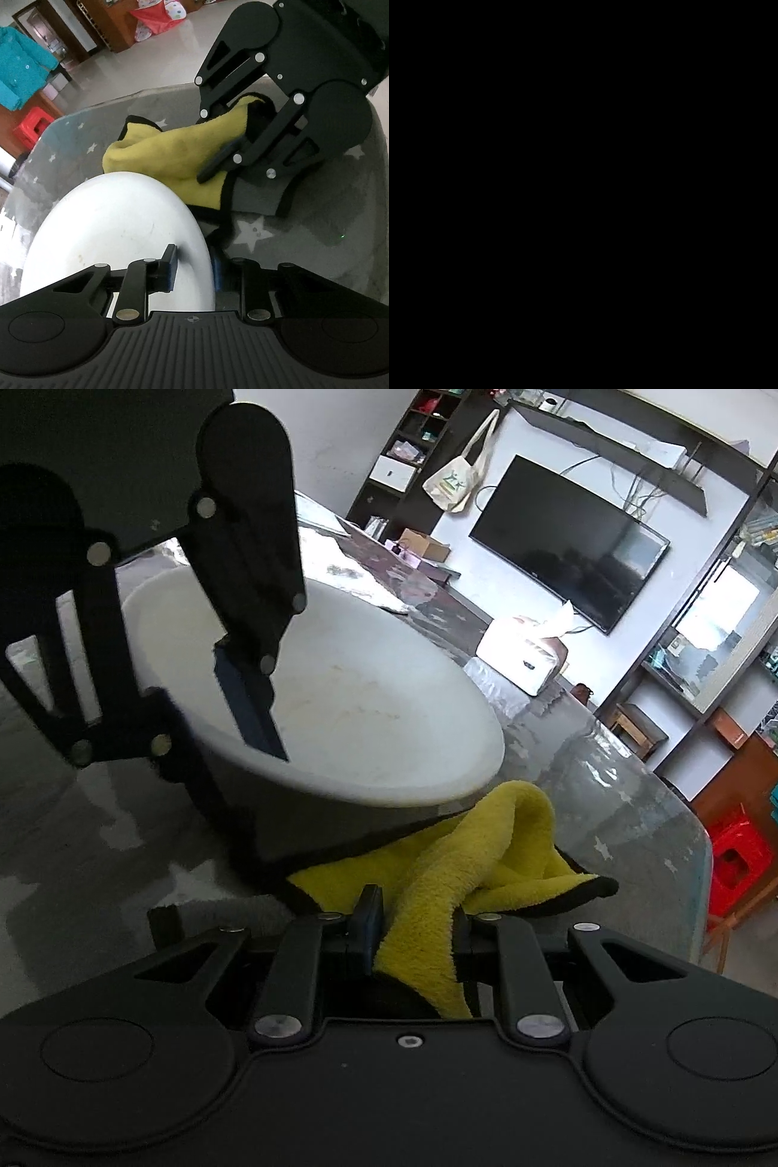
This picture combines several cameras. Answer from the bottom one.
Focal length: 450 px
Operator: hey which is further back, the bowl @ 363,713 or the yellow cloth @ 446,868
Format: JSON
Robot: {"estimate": "bowl"}
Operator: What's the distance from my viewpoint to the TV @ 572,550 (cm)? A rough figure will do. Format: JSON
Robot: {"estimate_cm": 213}
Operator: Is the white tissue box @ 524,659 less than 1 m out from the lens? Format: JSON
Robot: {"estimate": true}
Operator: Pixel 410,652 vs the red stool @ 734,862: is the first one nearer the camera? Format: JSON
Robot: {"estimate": true}
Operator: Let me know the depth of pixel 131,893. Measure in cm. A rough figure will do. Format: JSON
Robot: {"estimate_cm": 14}
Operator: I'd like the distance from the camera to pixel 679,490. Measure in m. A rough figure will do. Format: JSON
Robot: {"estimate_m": 1.56}
